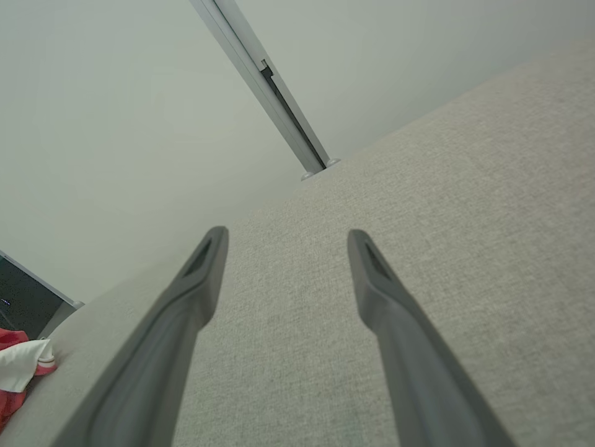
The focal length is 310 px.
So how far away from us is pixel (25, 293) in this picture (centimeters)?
Approximately 182.1 cm

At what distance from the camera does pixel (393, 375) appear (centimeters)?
Approximately 6.9 cm

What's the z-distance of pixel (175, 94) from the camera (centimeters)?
Approximately 62.2 cm

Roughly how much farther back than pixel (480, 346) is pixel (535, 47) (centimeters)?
Approximately 38.9 cm

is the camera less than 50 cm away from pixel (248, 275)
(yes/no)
Yes

